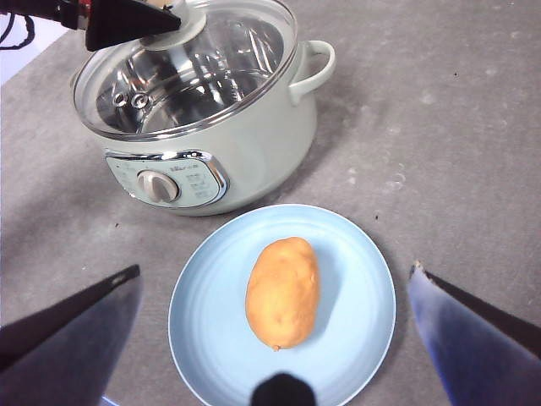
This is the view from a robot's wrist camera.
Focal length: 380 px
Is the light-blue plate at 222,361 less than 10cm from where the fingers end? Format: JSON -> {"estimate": false}
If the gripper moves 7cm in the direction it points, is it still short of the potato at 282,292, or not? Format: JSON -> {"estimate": true}
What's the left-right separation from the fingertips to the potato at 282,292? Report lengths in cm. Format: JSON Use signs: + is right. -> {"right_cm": 0.5}
